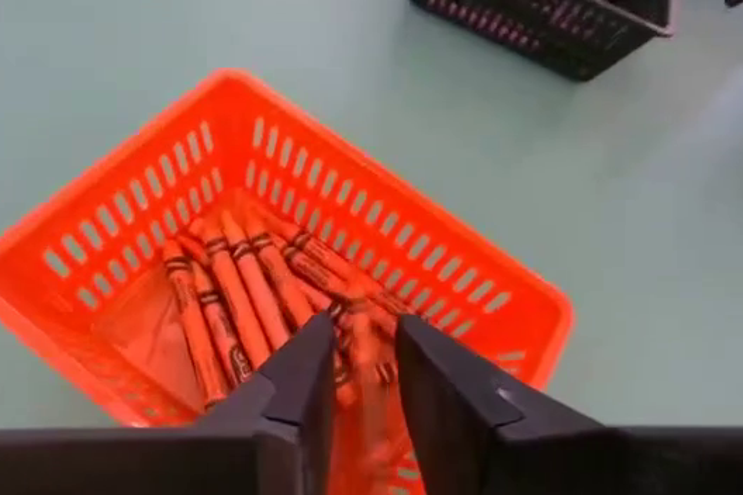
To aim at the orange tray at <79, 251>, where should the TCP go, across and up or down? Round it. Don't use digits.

four inches to the left / zero inches up

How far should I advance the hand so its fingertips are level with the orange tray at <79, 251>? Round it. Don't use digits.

two inches

